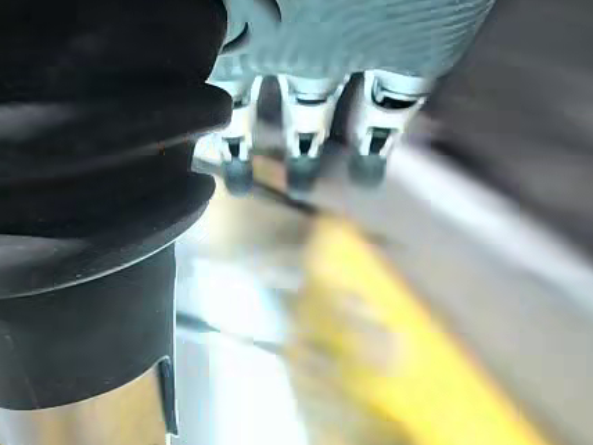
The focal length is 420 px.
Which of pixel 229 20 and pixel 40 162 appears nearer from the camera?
pixel 40 162

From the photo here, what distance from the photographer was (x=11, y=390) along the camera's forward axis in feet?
0.199

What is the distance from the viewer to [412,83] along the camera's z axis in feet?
0.441

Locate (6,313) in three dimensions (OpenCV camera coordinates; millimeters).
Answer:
(-42, 13, 56)

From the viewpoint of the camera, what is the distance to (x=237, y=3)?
0.066 meters

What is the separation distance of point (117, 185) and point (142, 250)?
11 millimetres

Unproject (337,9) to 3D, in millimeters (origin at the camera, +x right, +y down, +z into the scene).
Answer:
(8, -46, 94)

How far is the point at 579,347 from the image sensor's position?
0.660 ft

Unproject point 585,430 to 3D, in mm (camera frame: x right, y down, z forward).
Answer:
(98, 71, 153)

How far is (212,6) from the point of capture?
0.210ft

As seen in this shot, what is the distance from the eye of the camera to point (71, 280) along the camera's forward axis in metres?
0.057

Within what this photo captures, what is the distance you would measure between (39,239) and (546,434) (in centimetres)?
17.8

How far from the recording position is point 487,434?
0.168m

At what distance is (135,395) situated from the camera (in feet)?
0.235

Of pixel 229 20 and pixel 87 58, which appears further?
pixel 229 20

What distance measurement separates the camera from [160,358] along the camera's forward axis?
0.075 m

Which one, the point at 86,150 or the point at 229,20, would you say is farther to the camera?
the point at 229,20

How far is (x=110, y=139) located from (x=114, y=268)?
0.022 m

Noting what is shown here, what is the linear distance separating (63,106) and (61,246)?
0.066 feet
